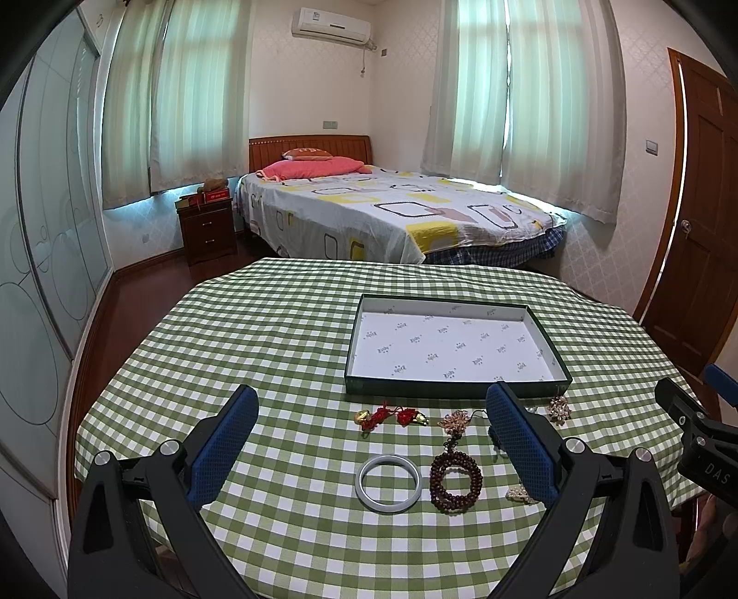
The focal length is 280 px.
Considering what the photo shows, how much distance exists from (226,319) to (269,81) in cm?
260.9

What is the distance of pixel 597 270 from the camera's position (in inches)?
56.13

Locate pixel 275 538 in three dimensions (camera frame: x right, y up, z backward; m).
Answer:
(-0.091, -0.217, -0.188)

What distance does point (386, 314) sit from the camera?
0.517m

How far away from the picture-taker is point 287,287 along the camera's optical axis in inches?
23.57

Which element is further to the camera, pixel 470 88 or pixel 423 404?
pixel 470 88

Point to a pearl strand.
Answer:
(515, 494)

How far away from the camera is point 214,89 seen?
154.3 cm

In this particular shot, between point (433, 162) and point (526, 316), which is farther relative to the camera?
point (433, 162)

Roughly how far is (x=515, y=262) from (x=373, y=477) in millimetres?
1296

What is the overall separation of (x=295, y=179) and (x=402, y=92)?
1461 millimetres

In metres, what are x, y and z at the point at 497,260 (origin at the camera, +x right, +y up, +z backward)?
(0.540, 0.207, -1.129)

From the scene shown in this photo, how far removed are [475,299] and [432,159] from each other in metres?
2.007

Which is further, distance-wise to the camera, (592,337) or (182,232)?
(182,232)

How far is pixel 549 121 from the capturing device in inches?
49.19

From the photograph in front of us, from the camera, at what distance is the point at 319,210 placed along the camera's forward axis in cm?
111.6

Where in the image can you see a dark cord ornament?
[497, 438]

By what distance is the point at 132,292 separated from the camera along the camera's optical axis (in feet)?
4.994

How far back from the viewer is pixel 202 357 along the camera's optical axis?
396 millimetres
